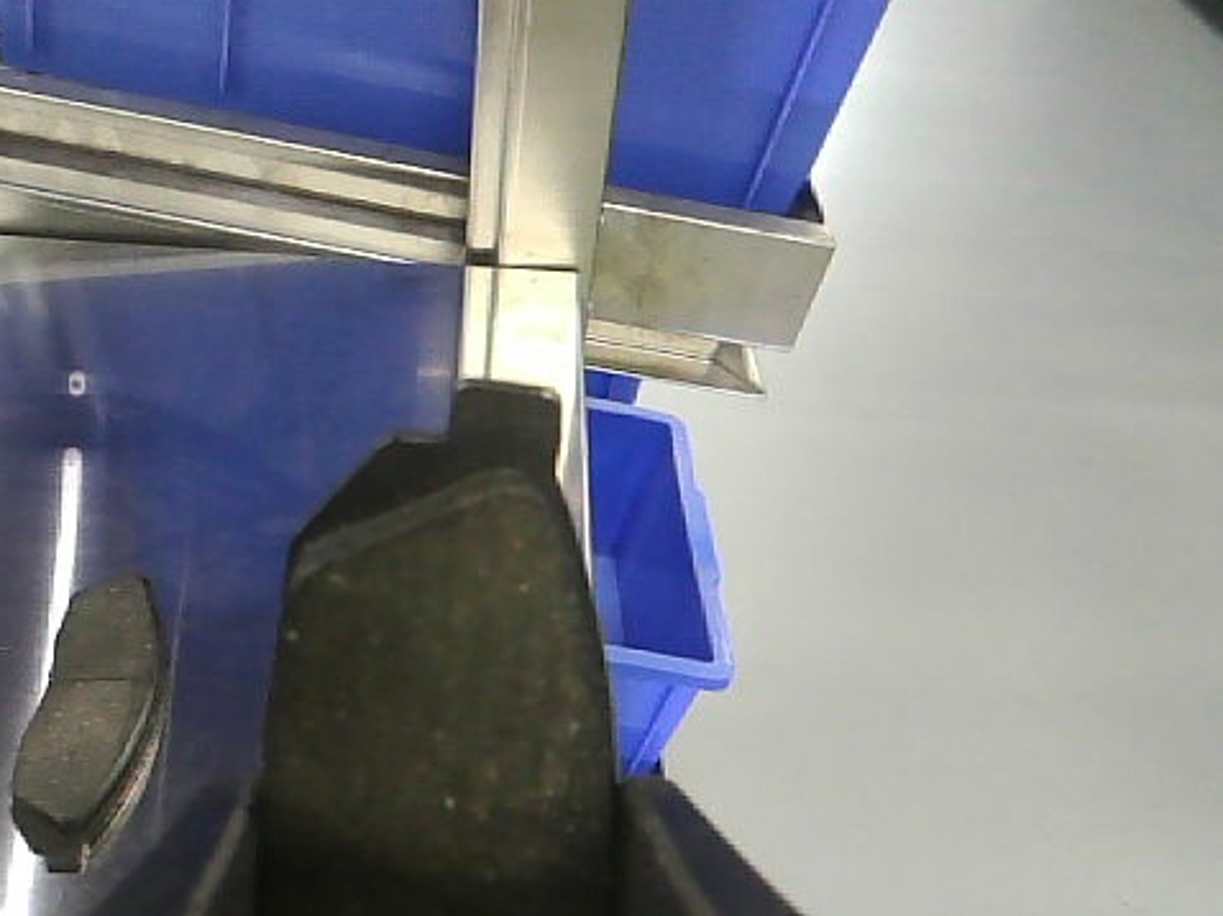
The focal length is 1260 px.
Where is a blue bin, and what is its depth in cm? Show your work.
Pixel: (656, 571)
Opposite edges: (633, 407), (677, 726)
Size in the image = sqrt((677 - 633)^2 + (726 - 407)^2) = 322 px
Real size: about 31.3 cm
Distance from the camera = focal length * real size / size in the image = 1260 * 31.3 / 322 = 122.5 cm
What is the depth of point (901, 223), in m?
2.474
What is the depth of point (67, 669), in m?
0.394
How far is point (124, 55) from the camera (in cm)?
66.2
